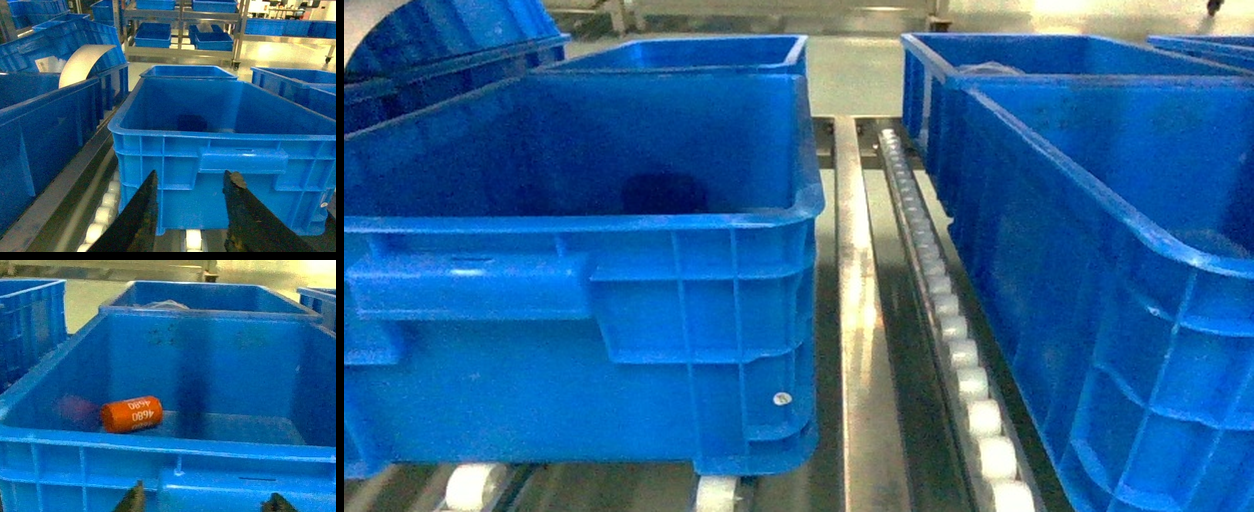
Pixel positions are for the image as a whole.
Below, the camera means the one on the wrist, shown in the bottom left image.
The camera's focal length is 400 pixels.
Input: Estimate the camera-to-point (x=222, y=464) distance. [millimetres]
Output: 210 millimetres.
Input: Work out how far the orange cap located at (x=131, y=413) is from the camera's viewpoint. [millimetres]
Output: 562 millimetres.
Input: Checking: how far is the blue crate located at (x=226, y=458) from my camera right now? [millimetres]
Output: 207 millimetres.
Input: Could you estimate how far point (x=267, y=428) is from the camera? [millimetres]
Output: 617 millimetres.
